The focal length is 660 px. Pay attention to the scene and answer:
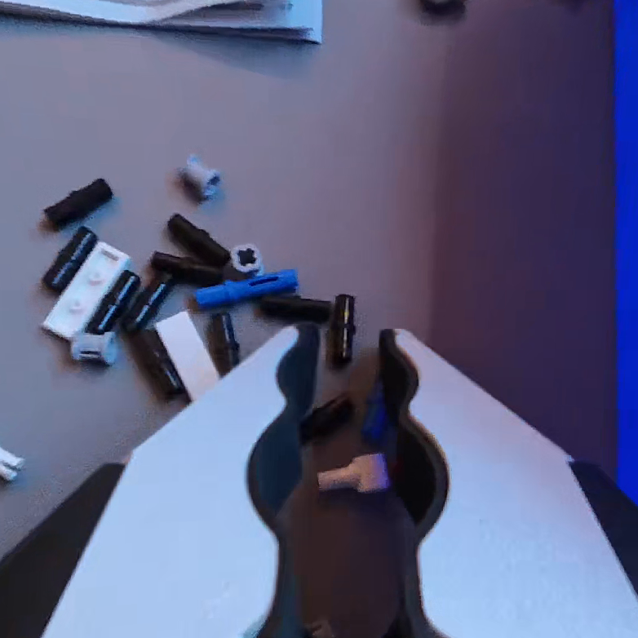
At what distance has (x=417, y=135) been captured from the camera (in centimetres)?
18.1

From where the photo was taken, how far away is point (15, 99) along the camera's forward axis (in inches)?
6.93

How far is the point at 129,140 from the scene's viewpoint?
0.174 meters

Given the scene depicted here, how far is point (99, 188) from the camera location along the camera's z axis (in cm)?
16.3

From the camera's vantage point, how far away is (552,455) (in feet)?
0.304

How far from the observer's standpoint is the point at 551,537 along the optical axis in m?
0.078

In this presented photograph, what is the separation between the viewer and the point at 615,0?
0.197 metres

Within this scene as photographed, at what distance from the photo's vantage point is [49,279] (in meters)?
0.155
